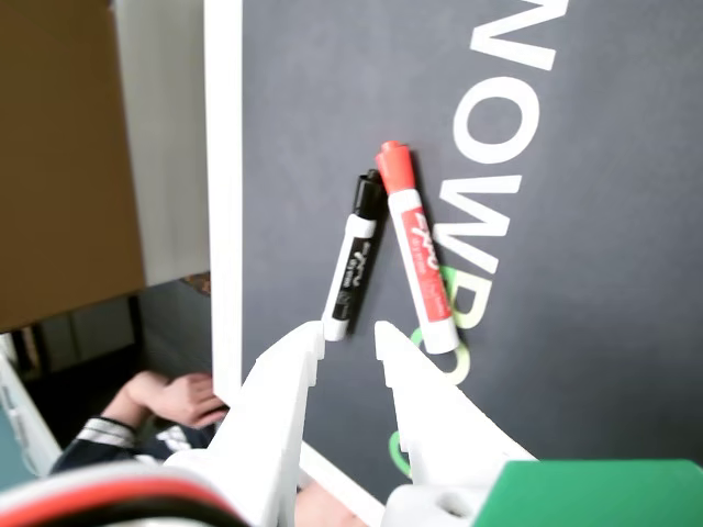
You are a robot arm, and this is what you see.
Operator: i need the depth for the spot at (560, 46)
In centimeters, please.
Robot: about 12.4 centimeters
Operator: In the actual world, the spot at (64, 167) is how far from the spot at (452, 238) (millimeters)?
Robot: about 460 millimeters
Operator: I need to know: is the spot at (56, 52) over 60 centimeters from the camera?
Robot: no
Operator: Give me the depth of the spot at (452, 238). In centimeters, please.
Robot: about 17.5 centimeters
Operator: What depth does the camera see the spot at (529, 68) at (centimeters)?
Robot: about 13.3 centimeters
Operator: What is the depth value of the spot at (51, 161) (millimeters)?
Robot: about 322 millimeters
